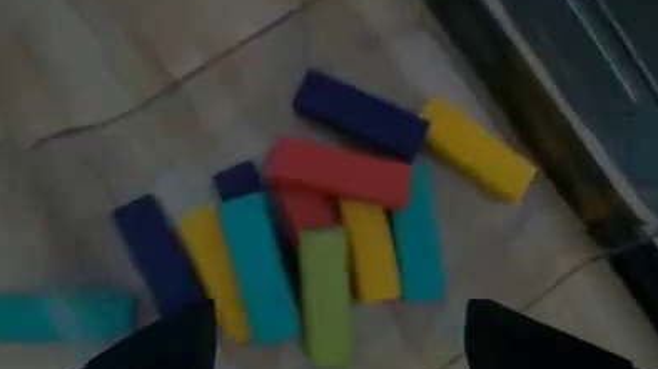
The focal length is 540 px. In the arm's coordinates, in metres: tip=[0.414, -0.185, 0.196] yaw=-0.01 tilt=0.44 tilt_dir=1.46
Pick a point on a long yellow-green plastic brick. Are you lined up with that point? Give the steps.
Long yellow-green plastic brick: at (465, 144)
Spot straight below the gripper: (298, 290)
Offset right in the image ≈ 0.094 m
Offset up in the image ≈ 0.082 m
Image right, in the arm's axes = (cos(yaw), sin(yaw)) = (cos(-0.01), sin(-0.01)) = (1.000, -0.010)
Image up, in the arm's axes = (-sin(yaw), cos(yaw)) = (0.010, 1.000)
Move = offset right · image right + offset up · image up = 0.094 · (1.000, -0.010) + 0.082 · (0.010, 1.000) = (0.095, 0.081) m
Goal = tip + move = (0.414, -0.185) + (0.095, 0.081) = (0.509, -0.104) m
Distance to move = √(0.095² + 0.081²) = 0.125 m
Lined up (within 0.02 m)? 0.125 ≥ 0.02, so no
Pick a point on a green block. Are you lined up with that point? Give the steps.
Green block: at (324, 244)
Spot straight below the gripper: (298, 290)
Offset right in the image ≈ 0.013 m
Offset up in the image ≈ 0.023 m
Image right, in the arm's axes = (cos(yaw), sin(yaw)) = (cos(-0.01), sin(-0.01)) = (1.000, -0.010)
Image up, in the arm's axes = (-sin(yaw), cos(yaw)) = (0.010, 1.000)
Move = offset right · image right + offset up · image up = 0.013 · (1.000, -0.010) + 0.023 · (0.010, 1.000) = (0.013, 0.023) m
Goal = tip + move = (0.414, -0.185) + (0.013, 0.023) = (0.427, -0.162) m
Distance to move = √(0.013² + 0.023²) = 0.026 m
Lined up (within 0.02 m)? 0.026 ≥ 0.02, so no
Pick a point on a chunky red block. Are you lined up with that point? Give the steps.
Chunky red block: at (346, 174)
Spot straight below the gripper: (298, 290)
Offset right in the image ≈ 0.024 m
Offset up in the image ≈ 0.061 m
Image right, in the arm's axes = (cos(yaw), sin(yaw)) = (cos(-0.01), sin(-0.01)) = (1.000, -0.010)
Image up, in the arm's axes = (-sin(yaw), cos(yaw)) = (0.010, 1.000)
Move = offset right · image right + offset up · image up = 0.024 · (1.000, -0.010) + 0.061 · (0.010, 1.000) = (0.025, 0.061) m
Goal = tip + move = (0.414, -0.185) + (0.025, 0.061) = (0.439, -0.124) m
Distance to move = √(0.025² + 0.061²) = 0.066 m
Lined up (within 0.02 m)? 0.066 ≥ 0.02, so no
